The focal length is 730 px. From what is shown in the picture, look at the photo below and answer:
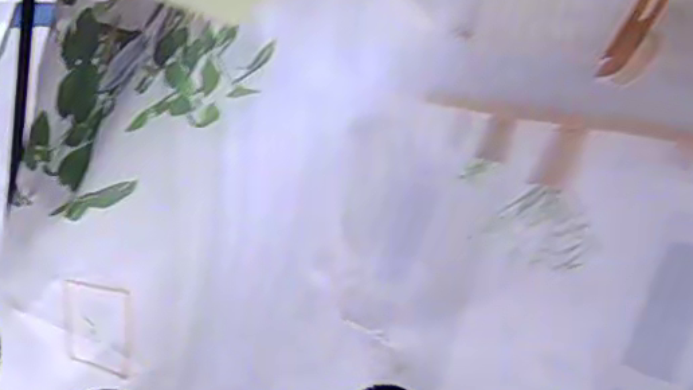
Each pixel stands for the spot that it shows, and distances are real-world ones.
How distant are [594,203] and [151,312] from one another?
1.605ft

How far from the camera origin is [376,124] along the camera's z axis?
72.0 cm

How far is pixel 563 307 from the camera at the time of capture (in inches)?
23.35

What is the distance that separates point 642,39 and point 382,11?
8.29 inches

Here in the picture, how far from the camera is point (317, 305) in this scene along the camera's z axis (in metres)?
0.717

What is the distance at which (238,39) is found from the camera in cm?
74.9

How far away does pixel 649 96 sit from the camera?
23.85 inches

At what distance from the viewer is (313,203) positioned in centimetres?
74.3

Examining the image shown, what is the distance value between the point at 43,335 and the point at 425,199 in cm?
54.4

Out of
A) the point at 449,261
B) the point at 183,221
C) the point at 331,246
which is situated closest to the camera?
the point at 449,261

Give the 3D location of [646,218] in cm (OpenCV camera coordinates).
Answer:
(21.0, 1.9, 58.1)

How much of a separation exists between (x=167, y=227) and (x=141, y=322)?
124 millimetres

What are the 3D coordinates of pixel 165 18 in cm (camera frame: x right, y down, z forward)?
(-19.8, -19.2, 79.2)

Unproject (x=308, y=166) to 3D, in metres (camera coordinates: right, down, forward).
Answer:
(-0.042, -0.028, 0.748)

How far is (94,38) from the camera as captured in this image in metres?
0.847

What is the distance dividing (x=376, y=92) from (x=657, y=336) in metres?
0.317

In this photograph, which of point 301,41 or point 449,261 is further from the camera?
point 301,41

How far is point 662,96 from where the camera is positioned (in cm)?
60.0

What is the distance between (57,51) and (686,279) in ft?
2.318

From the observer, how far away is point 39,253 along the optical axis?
35.02 inches

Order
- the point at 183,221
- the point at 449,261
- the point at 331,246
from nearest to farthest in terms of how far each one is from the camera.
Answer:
the point at 449,261 < the point at 331,246 < the point at 183,221

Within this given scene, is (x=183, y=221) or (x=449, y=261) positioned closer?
(x=449, y=261)
